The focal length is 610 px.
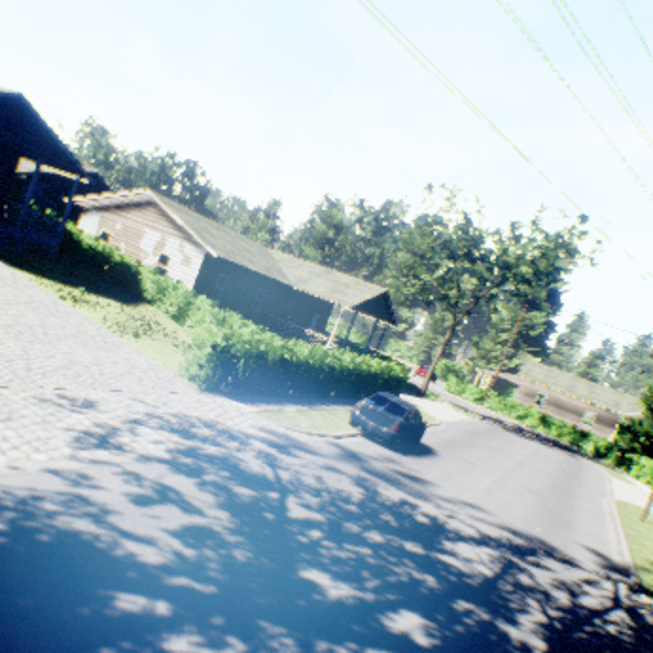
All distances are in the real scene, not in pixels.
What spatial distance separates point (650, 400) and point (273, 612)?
50.6 m

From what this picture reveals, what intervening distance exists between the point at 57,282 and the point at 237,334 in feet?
33.1

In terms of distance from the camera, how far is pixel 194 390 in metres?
18.5

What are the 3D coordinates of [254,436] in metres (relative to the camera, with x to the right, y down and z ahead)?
(-1.99, 2.95, 15.94)

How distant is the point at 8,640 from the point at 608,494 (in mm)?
34016

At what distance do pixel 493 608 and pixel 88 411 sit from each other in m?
8.62

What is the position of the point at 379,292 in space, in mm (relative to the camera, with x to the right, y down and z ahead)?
(3488, -2347, 44399)

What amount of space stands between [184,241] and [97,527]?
2803cm

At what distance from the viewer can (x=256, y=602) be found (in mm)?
7692

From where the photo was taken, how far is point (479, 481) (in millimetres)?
22795

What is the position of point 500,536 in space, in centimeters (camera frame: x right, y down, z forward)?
(434, 542, 1616)

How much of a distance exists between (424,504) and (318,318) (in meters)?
34.8

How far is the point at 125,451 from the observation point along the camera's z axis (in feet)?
35.9

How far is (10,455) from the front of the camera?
28.7ft

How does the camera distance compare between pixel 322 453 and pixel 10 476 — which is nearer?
pixel 10 476

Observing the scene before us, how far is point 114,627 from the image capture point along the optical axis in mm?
5964

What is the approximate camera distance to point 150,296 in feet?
102

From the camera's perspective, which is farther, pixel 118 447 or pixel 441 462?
pixel 441 462

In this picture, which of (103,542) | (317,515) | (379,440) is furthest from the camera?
(379,440)

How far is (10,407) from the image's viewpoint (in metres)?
10.6

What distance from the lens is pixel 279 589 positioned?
831 centimetres

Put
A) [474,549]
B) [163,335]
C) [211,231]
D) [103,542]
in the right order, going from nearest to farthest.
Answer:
[103,542], [474,549], [163,335], [211,231]

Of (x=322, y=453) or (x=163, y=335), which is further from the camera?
(x=163, y=335)
